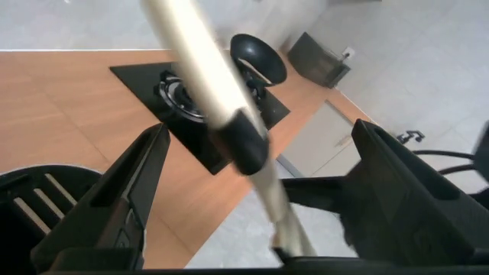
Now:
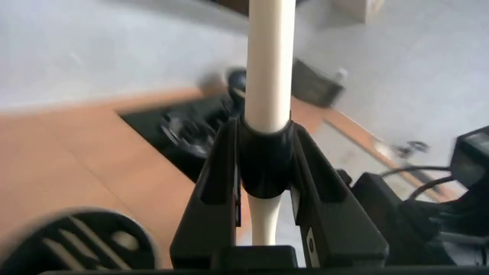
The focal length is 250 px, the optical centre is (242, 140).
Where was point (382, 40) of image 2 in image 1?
[396, 22]
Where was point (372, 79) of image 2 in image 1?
[379, 62]
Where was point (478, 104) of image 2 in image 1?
[483, 99]
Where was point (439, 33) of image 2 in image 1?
[457, 20]
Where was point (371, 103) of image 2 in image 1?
[375, 88]
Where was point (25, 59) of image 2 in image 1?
out of view
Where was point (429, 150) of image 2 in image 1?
[426, 141]
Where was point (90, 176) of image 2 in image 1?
[76, 133]
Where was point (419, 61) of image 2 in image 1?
[430, 48]
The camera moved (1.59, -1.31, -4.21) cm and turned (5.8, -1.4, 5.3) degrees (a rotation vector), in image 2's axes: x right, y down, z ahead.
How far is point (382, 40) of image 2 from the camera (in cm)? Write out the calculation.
Match in image 1: (396, 22)
Lens distortion: small
Corrected for the turn = (396, 22) rotated by (-5.8, 1.4, -5.3) degrees = (387, 37)
Shift in x = 387 - 382 = 5 px, too small to triangulate
Depth by eye ~ 180.7 cm
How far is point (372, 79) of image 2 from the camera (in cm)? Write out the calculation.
Match in image 1: (379, 62)
Lens distortion: small
Corrected for the turn = (379, 62) rotated by (-5.8, 1.4, -5.3) degrees = (376, 76)
Shift in x = 376 - 372 = 4 px, too small to triangulate
Depth by eye ~ 188.8 cm
